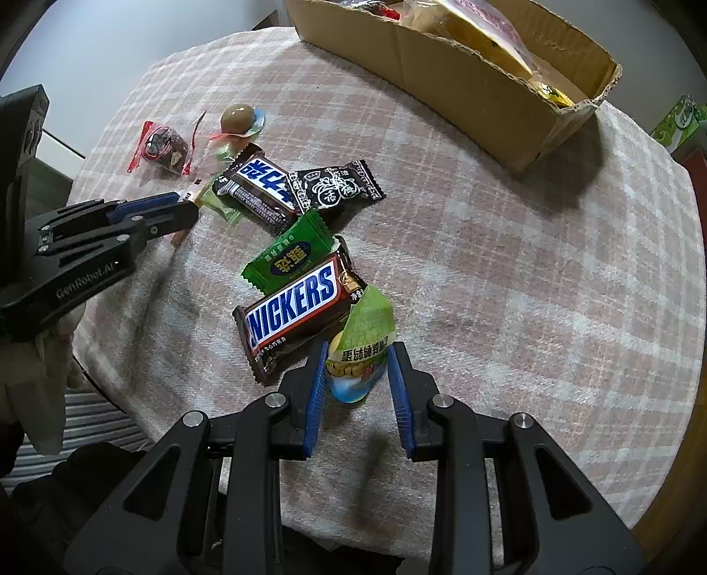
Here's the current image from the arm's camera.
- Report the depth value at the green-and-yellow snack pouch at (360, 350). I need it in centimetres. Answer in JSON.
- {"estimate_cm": 10.0}
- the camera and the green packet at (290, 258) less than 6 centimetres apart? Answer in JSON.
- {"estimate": false}
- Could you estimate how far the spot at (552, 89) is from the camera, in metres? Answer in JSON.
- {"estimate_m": 0.127}
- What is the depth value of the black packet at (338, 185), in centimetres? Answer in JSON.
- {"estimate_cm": 13.3}
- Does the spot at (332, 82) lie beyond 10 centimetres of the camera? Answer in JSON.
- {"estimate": true}
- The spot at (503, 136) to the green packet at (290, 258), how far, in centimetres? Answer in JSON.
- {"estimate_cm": 13.2}
